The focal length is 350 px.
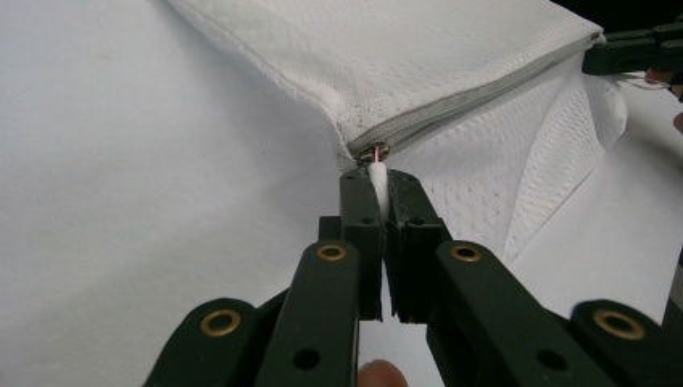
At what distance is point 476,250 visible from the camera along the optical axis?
0.240ft

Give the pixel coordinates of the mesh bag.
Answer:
(419, 65)

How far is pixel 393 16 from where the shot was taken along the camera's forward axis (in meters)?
0.281

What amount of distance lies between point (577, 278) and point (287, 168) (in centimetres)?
17.3

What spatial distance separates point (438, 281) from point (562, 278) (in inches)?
6.40

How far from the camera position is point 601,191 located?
0.253 metres

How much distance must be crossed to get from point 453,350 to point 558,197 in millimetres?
200

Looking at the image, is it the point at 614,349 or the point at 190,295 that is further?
the point at 190,295

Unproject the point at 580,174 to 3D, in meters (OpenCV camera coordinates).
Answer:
(0.172, -0.014, 0.250)

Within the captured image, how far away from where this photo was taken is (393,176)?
0.336ft

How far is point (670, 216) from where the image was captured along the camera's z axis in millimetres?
263

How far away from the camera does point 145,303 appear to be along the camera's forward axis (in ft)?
0.387

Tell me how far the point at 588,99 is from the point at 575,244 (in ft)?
0.470

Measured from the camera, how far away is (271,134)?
17.8 cm

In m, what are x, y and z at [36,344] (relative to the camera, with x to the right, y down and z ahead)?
(-0.090, 0.044, 0.102)

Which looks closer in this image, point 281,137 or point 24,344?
point 24,344

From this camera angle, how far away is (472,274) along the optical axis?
2.59 inches

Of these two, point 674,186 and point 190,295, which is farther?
point 674,186
